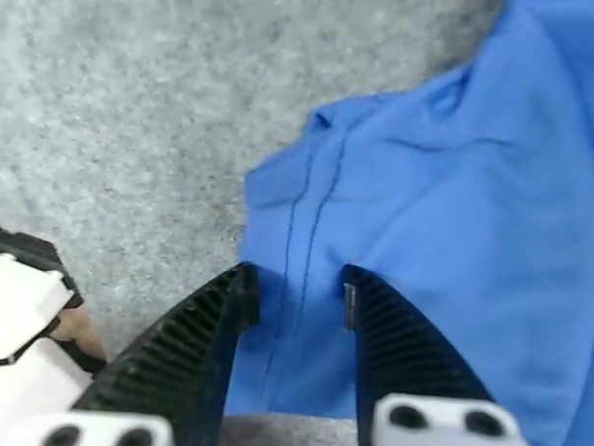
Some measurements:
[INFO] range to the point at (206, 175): 4in
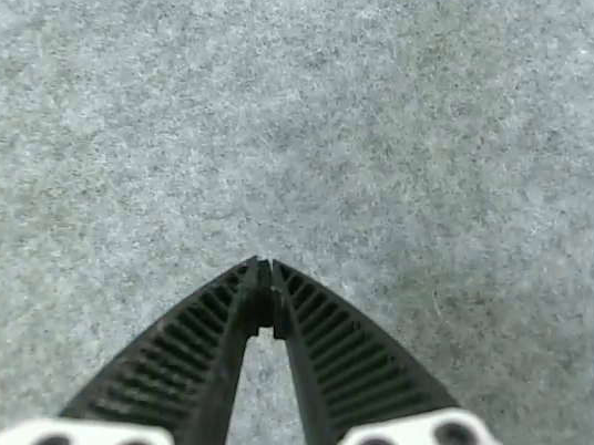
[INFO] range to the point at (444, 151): 7in
